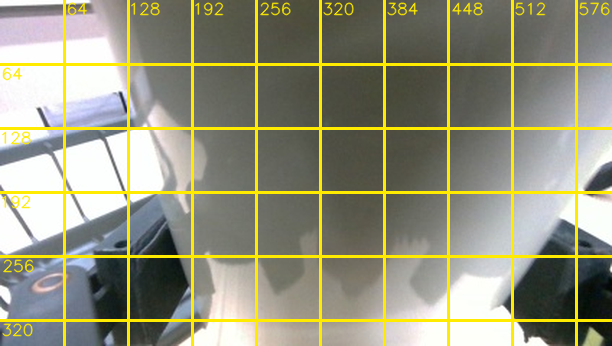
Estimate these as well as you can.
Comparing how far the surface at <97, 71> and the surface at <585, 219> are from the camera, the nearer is the surface at <585, 219>.
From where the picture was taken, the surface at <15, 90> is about 1.20 m away.
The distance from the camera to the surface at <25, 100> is 1.23 m.
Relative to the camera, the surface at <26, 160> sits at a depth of 0.33 m.
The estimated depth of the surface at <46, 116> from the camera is 1.88 m.
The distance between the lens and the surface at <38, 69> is 1.21 m.
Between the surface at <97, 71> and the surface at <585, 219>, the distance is 1.64 m.
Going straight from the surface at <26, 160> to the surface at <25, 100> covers 1.25 m.
